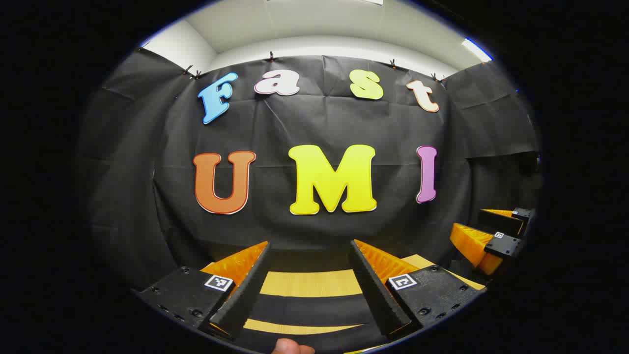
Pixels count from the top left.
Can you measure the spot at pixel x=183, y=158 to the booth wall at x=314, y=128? 0.480 m.
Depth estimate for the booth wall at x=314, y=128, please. 0.454 m.
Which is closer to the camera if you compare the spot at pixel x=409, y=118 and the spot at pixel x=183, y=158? The spot at pixel x=183, y=158.
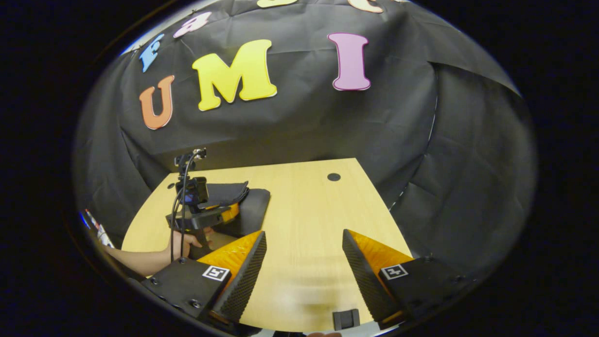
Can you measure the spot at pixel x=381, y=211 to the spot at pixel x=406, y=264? 0.433 m.
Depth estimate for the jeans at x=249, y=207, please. 0.474 m.
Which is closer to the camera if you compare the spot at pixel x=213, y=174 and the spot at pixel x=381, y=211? The spot at pixel x=381, y=211.
